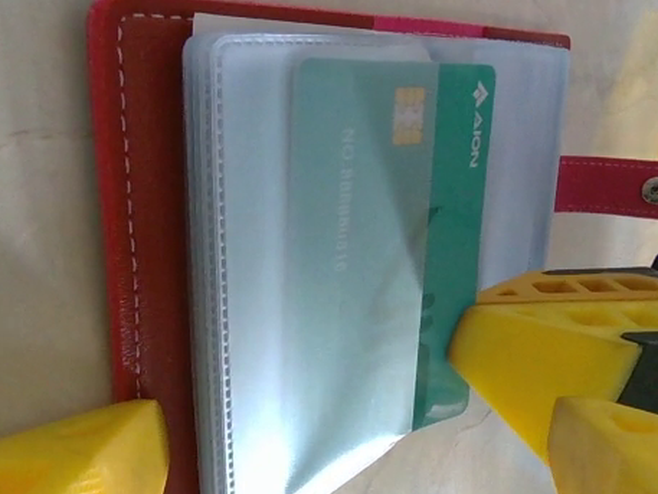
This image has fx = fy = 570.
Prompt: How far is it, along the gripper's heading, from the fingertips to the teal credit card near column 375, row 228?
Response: Approx. 27 mm.

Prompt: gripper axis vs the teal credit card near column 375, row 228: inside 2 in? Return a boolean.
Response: True

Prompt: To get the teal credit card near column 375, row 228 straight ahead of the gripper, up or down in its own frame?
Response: Up.

